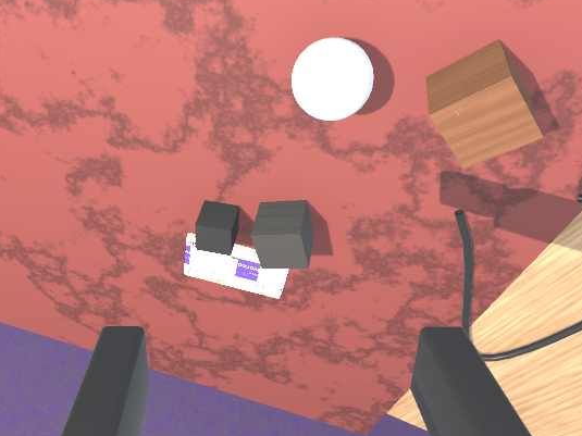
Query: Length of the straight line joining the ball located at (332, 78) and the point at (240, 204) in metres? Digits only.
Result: 0.147
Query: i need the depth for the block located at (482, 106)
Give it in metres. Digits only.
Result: 0.260
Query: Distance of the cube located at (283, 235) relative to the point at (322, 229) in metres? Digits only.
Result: 0.049
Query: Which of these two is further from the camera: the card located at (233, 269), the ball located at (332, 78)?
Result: card
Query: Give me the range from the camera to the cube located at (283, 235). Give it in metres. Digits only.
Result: 0.347
